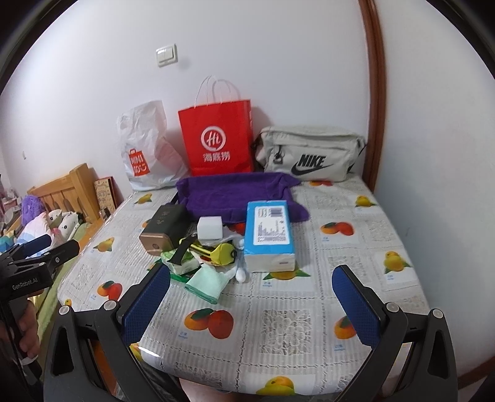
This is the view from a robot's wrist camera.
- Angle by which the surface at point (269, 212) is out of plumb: 89°
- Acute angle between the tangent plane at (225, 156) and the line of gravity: 1°
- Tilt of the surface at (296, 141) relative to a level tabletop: 58°
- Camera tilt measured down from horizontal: 33°
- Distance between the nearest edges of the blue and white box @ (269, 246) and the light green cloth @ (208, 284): 19 millimetres
